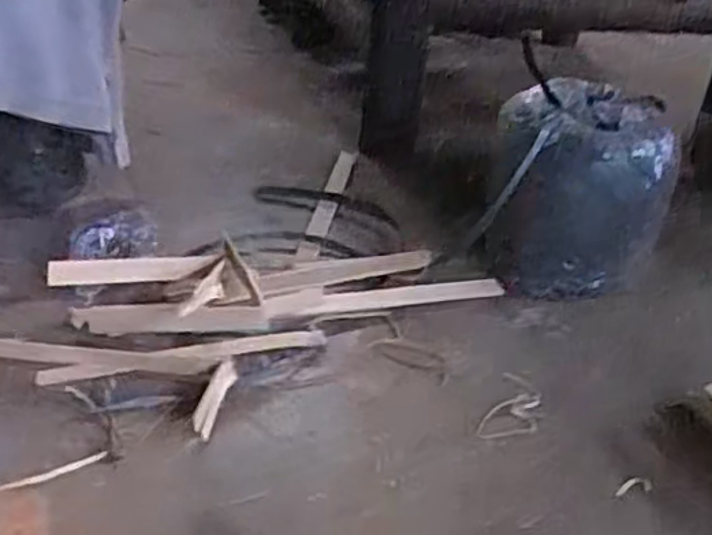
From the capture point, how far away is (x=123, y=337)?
74.6cm

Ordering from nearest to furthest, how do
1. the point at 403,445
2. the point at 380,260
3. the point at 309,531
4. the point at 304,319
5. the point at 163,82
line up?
the point at 309,531 < the point at 403,445 < the point at 304,319 < the point at 380,260 < the point at 163,82

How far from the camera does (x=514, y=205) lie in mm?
840

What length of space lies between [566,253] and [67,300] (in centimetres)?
49.7

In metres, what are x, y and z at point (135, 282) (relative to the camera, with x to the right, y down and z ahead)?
(-0.214, 0.015, 0.812)

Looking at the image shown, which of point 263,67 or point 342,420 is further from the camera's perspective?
point 263,67

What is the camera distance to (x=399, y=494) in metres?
0.625

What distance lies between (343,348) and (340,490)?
0.173 metres

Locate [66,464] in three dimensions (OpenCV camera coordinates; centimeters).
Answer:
(-21.0, 14.3, 60.8)

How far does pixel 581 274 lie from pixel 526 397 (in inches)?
7.68

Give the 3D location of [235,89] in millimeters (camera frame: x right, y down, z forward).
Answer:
(-219, -324, 1522)

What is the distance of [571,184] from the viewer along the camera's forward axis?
2.695 feet

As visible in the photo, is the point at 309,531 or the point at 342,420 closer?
the point at 309,531

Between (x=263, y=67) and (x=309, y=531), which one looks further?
(x=263, y=67)

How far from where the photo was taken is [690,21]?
47.53 inches

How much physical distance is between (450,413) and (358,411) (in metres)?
0.077

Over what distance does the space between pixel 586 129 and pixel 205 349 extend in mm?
421

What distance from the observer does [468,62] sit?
4.828 feet

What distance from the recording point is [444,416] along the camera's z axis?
0.700 meters

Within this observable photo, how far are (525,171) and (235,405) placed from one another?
14.19 inches

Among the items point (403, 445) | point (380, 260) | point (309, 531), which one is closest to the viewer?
point (309, 531)

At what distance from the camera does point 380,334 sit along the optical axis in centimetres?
79.0

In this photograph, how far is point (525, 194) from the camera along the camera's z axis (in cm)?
83.5
